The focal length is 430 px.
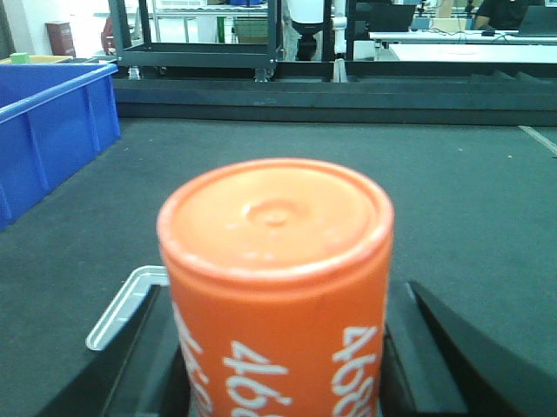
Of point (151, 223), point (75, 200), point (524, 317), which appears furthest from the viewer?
point (75, 200)

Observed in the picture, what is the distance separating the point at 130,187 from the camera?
2.655ft

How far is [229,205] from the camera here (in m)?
0.085

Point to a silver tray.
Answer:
[130,303]

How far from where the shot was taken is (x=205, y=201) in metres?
0.086

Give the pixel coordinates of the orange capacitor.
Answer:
(276, 278)

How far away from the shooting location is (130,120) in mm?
1181

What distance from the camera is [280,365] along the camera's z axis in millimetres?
74

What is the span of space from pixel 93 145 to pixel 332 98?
586 millimetres

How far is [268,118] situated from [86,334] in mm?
793

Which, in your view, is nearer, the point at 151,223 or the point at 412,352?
the point at 412,352

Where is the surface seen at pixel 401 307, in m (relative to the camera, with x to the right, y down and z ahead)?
(0.026, 0.025, 0.093)

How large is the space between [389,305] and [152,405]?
0.168 feet

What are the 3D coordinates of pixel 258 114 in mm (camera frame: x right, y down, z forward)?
(-53, -215, 1161)

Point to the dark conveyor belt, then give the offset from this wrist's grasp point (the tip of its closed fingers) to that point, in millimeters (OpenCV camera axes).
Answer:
[452,200], offset (297, -19, 622)

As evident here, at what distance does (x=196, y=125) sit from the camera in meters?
1.136

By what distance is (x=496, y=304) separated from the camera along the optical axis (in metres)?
0.508

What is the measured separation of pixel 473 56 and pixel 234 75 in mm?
1236

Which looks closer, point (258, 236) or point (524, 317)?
point (258, 236)

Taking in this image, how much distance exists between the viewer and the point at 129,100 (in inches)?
46.82
